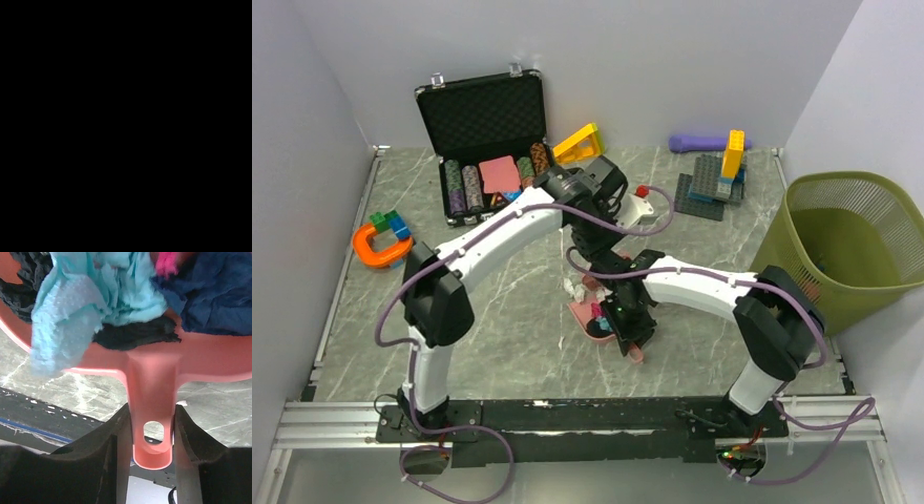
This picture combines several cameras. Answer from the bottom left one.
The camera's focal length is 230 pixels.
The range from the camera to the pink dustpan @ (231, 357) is 0.103 meters.
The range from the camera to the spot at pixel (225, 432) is 0.203 meters.
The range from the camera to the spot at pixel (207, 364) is 0.106 meters.
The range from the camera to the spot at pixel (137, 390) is 0.123 meters.
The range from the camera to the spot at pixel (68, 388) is 0.201 meters.
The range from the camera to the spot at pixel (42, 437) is 0.280 meters.
